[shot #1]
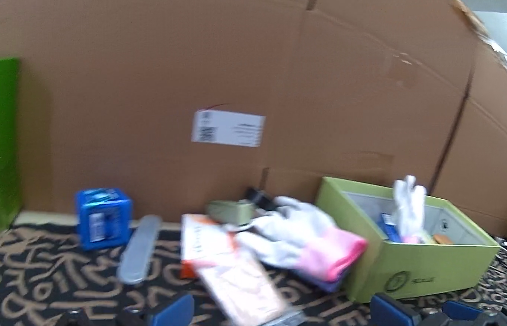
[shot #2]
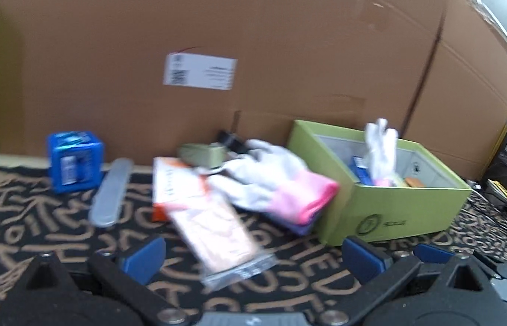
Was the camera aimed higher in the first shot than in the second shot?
yes
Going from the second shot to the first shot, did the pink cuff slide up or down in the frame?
down
